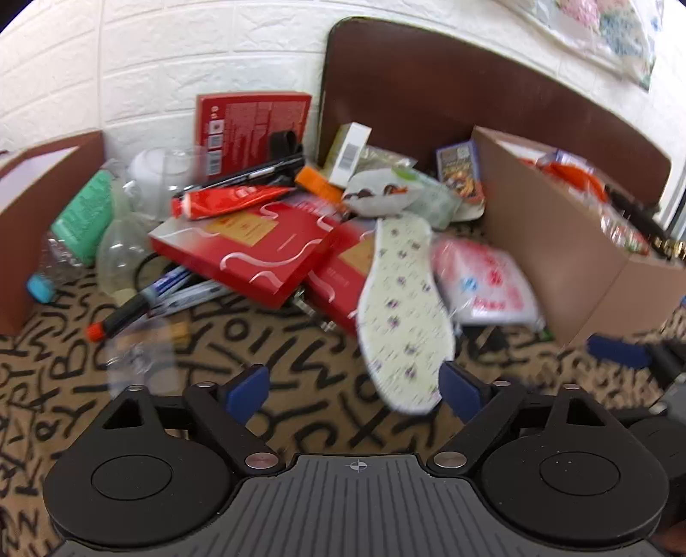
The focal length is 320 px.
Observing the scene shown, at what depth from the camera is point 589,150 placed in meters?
0.432

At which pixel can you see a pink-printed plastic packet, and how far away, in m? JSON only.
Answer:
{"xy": [485, 279], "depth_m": 0.256}

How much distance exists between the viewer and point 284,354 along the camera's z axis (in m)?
0.223

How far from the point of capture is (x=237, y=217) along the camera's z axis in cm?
25.7

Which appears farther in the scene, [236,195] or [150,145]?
[150,145]

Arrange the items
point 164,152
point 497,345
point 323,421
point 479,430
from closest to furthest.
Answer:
point 479,430, point 323,421, point 497,345, point 164,152

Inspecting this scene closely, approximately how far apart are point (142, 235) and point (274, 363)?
0.553 ft

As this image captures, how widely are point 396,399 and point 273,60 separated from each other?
397 millimetres

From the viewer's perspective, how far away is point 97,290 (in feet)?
0.761

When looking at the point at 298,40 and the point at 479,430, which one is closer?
the point at 479,430

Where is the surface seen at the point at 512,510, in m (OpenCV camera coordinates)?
(0.028, 0.039, 0.042)

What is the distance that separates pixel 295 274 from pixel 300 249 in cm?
2.5

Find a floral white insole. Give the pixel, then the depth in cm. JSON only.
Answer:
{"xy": [403, 317], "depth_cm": 24.2}

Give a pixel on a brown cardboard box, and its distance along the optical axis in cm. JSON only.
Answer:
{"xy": [553, 240], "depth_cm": 26.9}

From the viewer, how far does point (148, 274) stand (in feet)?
0.755

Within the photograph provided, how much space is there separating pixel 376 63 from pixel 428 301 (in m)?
0.303

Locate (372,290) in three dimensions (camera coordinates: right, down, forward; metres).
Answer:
(0.014, 0.000, 0.254)

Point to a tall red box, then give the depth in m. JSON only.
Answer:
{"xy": [253, 124], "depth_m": 0.307}

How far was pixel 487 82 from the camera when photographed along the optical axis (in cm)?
35.2

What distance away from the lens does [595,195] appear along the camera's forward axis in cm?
26.3

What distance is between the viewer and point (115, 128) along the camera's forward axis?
1.021 feet

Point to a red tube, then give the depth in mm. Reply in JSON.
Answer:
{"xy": [227, 199], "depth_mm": 259}
